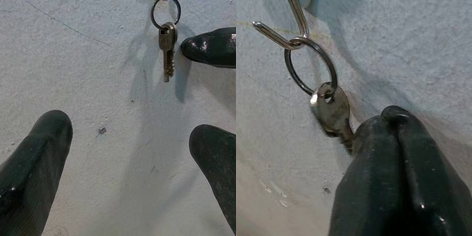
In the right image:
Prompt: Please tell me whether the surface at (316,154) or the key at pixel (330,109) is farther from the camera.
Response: surface at (316,154)

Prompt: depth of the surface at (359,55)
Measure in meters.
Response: 0.11

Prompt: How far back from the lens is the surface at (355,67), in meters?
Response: 0.11

